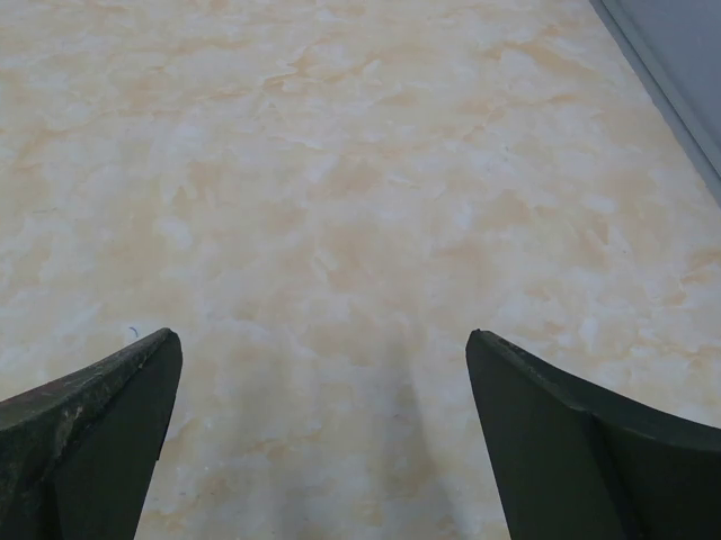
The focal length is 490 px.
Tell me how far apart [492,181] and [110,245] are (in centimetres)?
20.8

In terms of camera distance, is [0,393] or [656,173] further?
[656,173]

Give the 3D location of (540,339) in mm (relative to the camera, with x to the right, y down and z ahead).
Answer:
(82, 32, 227)

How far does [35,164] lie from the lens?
0.269 meters

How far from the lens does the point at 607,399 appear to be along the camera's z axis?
0.093 meters

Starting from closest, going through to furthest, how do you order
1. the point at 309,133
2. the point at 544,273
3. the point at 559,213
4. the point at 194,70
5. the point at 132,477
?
1. the point at 132,477
2. the point at 544,273
3. the point at 559,213
4. the point at 309,133
5. the point at 194,70

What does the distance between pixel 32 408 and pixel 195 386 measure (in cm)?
12.8

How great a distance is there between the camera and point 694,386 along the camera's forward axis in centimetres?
21.8

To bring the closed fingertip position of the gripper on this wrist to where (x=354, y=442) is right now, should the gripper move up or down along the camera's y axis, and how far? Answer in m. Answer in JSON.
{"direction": "down", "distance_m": 0.049}

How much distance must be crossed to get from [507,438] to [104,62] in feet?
1.115

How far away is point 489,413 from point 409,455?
76mm

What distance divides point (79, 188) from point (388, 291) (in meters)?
0.179

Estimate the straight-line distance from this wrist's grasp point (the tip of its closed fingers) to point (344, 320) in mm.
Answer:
79

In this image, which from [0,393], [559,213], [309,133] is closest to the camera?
[0,393]

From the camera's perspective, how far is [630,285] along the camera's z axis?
245mm

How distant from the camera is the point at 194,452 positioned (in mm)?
193

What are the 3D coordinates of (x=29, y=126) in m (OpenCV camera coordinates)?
(-0.201, -0.087, 0.285)

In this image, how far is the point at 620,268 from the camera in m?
0.250

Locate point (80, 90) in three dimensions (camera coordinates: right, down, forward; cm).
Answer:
(-18.0, -11.5, 30.3)

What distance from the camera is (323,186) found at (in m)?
0.269

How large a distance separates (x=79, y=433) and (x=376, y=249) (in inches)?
6.98

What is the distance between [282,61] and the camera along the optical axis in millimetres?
326

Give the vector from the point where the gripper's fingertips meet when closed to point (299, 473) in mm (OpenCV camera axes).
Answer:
(-14, 59, 42)

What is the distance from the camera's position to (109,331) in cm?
21.8

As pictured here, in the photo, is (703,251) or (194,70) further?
(194,70)

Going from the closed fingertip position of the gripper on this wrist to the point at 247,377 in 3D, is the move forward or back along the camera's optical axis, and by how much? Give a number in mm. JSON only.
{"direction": "forward", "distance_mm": 62}

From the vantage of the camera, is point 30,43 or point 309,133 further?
point 30,43
